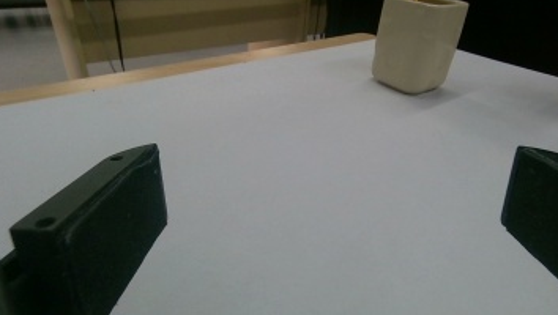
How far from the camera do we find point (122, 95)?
1.253ft

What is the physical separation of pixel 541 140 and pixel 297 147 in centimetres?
26.2

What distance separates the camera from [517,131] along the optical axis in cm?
35.9

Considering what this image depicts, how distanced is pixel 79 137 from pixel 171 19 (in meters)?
1.432

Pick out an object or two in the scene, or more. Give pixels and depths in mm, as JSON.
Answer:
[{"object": "cup", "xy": [420, 40], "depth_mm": 385}]

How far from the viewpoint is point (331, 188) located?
0.265 meters

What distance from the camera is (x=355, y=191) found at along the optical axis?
264 millimetres

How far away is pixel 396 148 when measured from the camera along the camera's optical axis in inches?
12.49

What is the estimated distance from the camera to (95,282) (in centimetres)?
6.6

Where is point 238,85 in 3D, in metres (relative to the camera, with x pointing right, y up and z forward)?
(-0.049, 0.089, 0.425)

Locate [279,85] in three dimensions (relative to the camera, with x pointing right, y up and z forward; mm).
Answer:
(2, 90, 429)

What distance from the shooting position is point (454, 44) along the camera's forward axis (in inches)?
16.21

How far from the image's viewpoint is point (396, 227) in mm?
233

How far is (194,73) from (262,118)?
0.492ft

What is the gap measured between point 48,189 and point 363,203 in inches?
8.81

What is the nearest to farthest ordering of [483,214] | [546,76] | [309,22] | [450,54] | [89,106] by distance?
[483,214], [89,106], [450,54], [546,76], [309,22]

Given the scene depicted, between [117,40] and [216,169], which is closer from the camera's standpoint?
[216,169]

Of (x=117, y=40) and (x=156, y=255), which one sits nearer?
(x=156, y=255)
